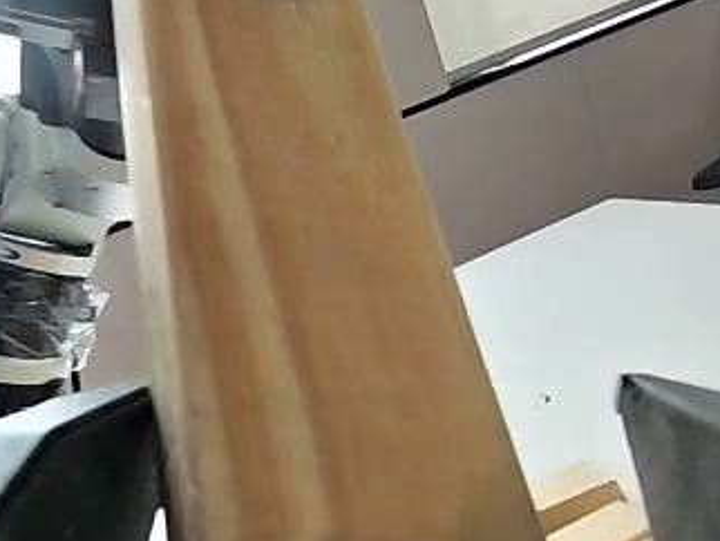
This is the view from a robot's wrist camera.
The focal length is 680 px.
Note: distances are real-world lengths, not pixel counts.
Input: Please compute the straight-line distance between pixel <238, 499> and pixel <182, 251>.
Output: 0.035 metres.
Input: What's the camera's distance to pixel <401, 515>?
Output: 0.079 metres.
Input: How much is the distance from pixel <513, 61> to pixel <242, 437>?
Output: 1.601 metres.
